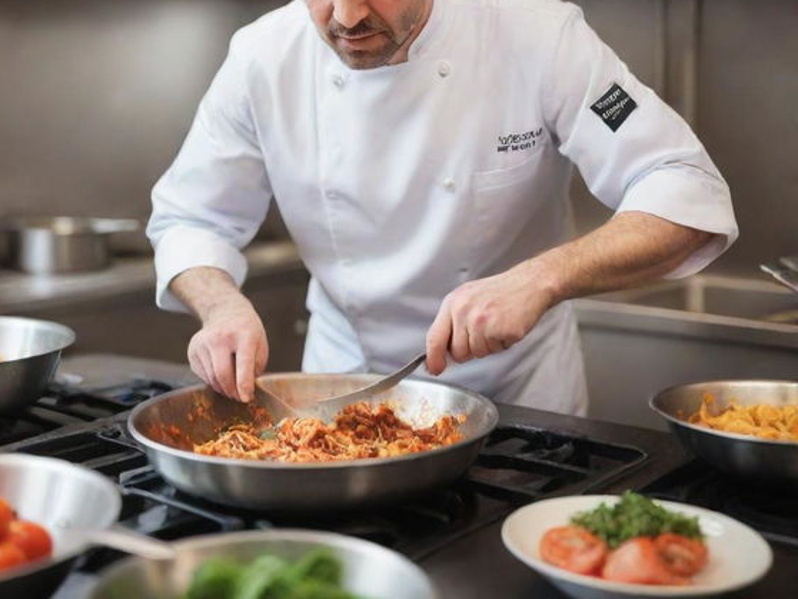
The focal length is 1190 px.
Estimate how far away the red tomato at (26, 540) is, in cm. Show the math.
Edge pixels: (12, 520), (49, 556)
Physical size ≈ 4.8 cm
Apparent size = √((49 − 12)² + (556 − 520)²) = 52 px
Depth = focal length × physical size ÷ apparent size = 1190 × 4.8 ÷ 52 = 109.8 cm
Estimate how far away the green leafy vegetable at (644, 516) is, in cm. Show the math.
Edge pixels: (577, 525), (689, 514)
Physical size ≈ 11.1 cm
Apparent size = √((689 − 577)² + (525 − 514)²) = 113 px
Depth = focal length × physical size ÷ apparent size = 1190 × 11.1 ÷ 113 = 116.9 cm
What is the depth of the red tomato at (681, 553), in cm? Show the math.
Edge pixels: (658, 552), (708, 552)
Physical size ≈ 4.8 cm
Apparent size = 708 − 658 = 50 px
Depth = focal length × physical size ÷ apparent size = 1190 × 4.8 ÷ 50 = 114.2 cm
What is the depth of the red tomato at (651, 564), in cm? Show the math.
Edge pixels: (601, 576), (690, 576)
Physical size ≈ 8.3 cm
Apparent size = 690 − 601 = 89 px
Depth = focal length × physical size ÷ apparent size = 1190 × 8.3 ÷ 89 = 111.0 cm
